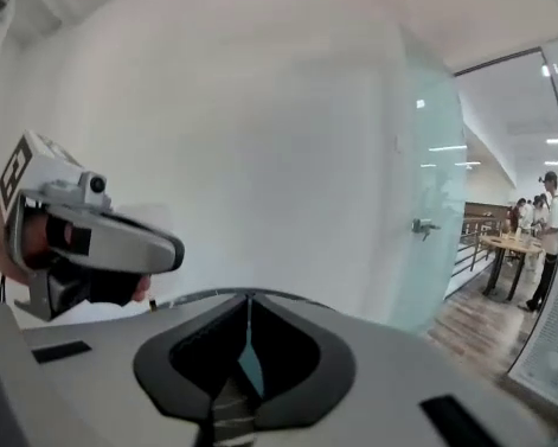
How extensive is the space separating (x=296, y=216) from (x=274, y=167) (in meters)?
0.231

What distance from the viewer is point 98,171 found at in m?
0.480

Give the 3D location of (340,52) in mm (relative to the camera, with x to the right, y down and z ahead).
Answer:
(358, -880, 690)

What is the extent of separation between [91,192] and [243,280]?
2.255 feet

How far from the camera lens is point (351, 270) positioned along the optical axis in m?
0.951

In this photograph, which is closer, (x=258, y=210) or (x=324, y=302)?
(x=258, y=210)

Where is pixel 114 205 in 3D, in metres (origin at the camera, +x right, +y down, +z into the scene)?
(-0.643, -0.058, 0.527)

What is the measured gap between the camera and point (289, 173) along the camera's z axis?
73.4cm

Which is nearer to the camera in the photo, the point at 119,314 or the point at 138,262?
the point at 138,262

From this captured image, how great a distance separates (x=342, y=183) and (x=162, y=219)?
809mm

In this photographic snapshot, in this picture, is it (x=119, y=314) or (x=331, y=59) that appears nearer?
(x=119, y=314)

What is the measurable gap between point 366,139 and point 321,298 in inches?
33.63

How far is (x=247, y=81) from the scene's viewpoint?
0.597 metres

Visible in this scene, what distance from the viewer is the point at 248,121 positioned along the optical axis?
63.6 centimetres

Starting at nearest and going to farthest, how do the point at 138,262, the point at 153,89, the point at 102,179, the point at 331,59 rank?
the point at 138,262 → the point at 102,179 → the point at 153,89 → the point at 331,59

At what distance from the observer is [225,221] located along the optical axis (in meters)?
0.683

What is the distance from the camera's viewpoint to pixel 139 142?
518mm

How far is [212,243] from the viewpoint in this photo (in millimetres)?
681

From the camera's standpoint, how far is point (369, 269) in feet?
3.268

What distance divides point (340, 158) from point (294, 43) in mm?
607

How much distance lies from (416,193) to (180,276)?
1.400 metres

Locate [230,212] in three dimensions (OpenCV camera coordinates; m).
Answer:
(-0.191, -0.041, 0.684)

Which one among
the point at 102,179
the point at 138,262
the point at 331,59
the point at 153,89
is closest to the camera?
the point at 138,262
